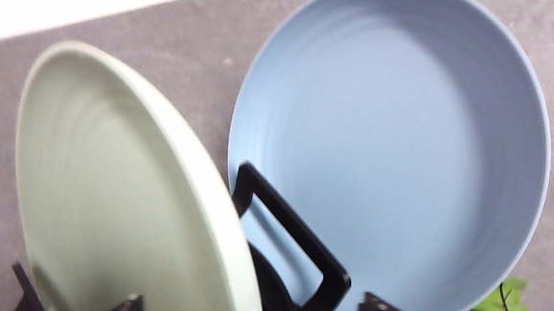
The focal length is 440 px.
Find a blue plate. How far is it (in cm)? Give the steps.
Pixel: (391, 146)
Endpoints: (297, 11), (497, 283)
Span in pixels = √((497 − 297)² + (283 − 11)²) = 338 px
Actual span ≈ 19.8 cm
Distance = focal length × actual span ÷ span in pixels = 440 × 19.8 ÷ 338 = 25.8 cm
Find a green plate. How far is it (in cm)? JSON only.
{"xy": [133, 239], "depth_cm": 21.8}
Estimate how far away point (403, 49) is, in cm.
25.5
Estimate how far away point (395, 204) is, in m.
0.268
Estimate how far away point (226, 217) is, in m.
0.138
